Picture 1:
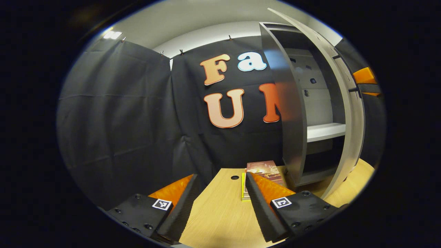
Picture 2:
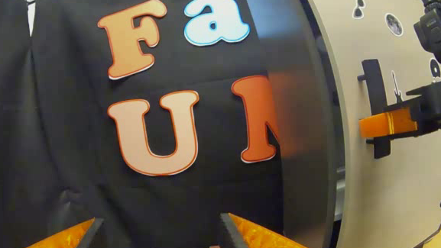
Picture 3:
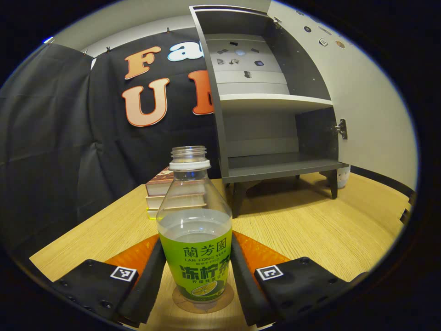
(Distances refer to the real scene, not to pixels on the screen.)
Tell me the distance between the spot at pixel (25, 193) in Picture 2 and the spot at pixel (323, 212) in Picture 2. It's about 82.1 centimetres.
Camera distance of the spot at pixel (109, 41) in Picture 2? The depth is 76.6 centimetres.
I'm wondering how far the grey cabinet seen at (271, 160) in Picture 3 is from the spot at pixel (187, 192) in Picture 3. It's about 39.8 centimetres.
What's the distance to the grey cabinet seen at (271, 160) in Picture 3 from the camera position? About 45.0 centimetres from the camera.
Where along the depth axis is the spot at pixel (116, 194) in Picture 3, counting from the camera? It's about 77.9 centimetres away.
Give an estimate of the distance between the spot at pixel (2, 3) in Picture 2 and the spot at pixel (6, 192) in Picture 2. Just about 78.9 centimetres.
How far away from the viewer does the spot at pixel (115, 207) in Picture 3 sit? About 46.3 centimetres.
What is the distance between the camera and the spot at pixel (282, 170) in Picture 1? It's roughly 62.4 centimetres from the lens.
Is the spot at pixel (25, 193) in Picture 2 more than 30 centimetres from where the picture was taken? yes
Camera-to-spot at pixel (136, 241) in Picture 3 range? It's 27.2 centimetres away.
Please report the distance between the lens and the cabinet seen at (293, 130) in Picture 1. That's 39.5 centimetres.
